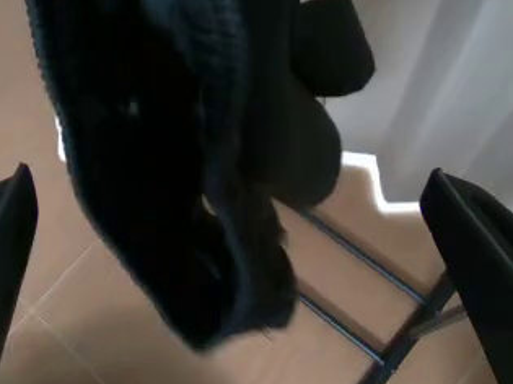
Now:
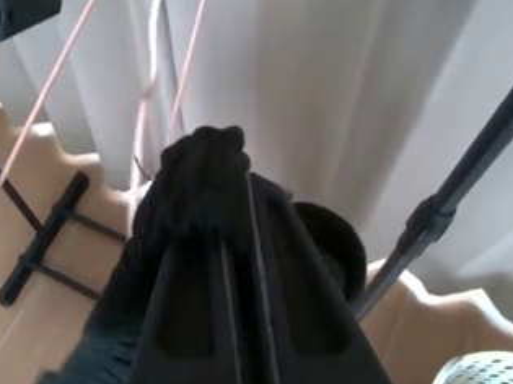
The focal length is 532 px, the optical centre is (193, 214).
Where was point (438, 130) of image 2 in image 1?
out of view
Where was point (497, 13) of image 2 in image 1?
out of view
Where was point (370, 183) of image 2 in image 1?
out of view
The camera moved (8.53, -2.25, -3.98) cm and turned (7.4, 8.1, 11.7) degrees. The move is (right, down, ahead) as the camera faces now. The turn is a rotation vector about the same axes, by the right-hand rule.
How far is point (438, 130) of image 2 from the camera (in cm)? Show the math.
Same point in image 1: out of view, so can't triangulate
Estimated depth ≈ 78.8 cm
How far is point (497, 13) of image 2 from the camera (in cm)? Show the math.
Same point in image 1: out of view, so can't triangulate
Estimated depth ≈ 57.9 cm
